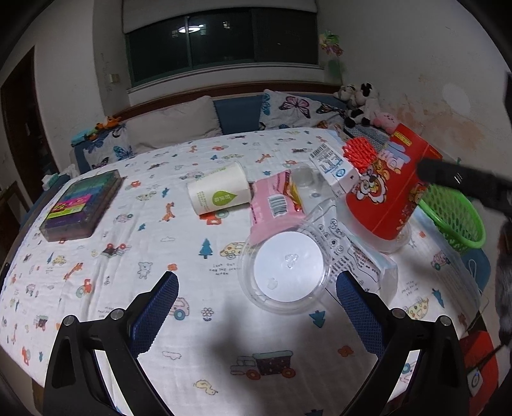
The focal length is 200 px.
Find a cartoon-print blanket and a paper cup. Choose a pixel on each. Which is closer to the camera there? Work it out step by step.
Cartoon-print blanket: pixel (219, 356), depth ~ 14.7 cm
Paper cup: pixel (224, 188), depth ~ 26.5 cm
Comparison: 14.7 < 26.5
Closer: cartoon-print blanket
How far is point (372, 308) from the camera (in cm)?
6.9
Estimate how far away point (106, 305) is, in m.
0.177
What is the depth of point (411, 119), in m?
0.824
